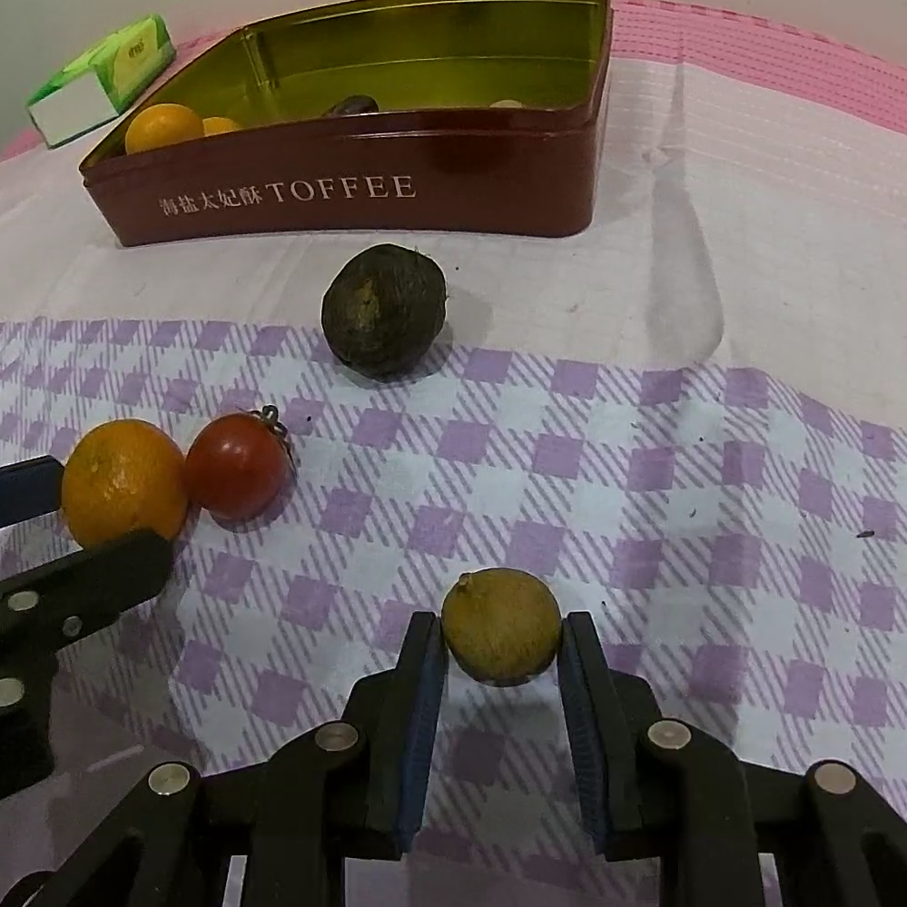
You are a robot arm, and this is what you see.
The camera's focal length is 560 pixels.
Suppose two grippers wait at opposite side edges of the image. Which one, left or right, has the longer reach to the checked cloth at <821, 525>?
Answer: left
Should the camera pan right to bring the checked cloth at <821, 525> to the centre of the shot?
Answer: yes
